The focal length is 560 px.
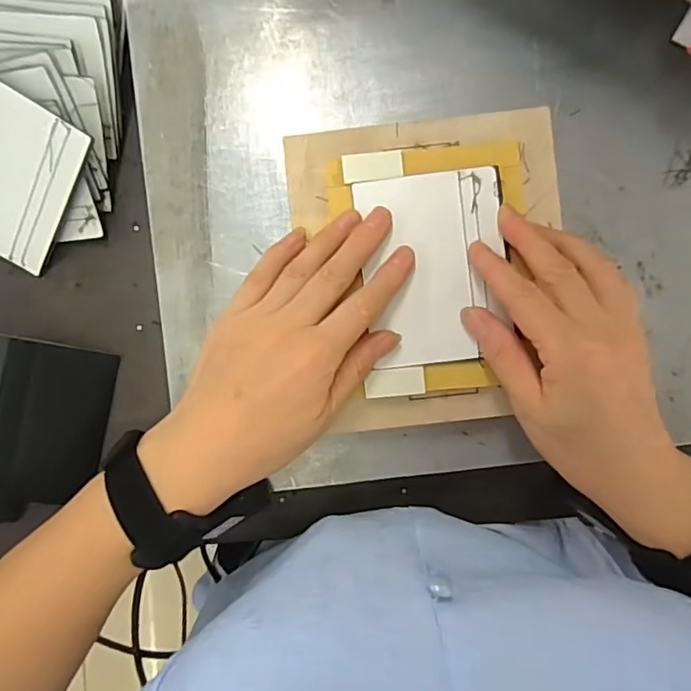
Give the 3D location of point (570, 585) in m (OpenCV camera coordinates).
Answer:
(0.103, 0.110, 0.255)

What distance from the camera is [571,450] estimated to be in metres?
0.277

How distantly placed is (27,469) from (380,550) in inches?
9.67

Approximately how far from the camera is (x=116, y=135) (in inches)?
14.56

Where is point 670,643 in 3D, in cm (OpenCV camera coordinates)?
(13.3, 12.1, 22.6)

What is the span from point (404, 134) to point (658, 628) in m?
0.280

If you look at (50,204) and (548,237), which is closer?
(548,237)

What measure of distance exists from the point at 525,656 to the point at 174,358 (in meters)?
0.251

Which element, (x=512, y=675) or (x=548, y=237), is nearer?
(x=512, y=675)

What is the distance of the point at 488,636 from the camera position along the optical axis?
22.5 cm

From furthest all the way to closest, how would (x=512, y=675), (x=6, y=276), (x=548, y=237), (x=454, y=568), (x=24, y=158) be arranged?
1. (x=6, y=276)
2. (x=24, y=158)
3. (x=548, y=237)
4. (x=454, y=568)
5. (x=512, y=675)

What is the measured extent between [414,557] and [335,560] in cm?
4.0

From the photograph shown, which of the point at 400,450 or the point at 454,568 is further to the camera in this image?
the point at 400,450

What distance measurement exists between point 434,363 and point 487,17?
0.221 metres

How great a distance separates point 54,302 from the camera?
1.244 feet

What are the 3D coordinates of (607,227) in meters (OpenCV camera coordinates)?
(0.164, -0.073, 0.346)

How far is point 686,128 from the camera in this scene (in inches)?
13.62

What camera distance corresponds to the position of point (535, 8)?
1.132ft

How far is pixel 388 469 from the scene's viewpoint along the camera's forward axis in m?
0.348

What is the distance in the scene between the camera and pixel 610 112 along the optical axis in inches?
13.63

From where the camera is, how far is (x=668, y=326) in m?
0.347

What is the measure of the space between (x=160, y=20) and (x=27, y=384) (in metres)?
0.246

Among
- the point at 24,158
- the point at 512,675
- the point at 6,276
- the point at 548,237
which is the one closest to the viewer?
the point at 512,675
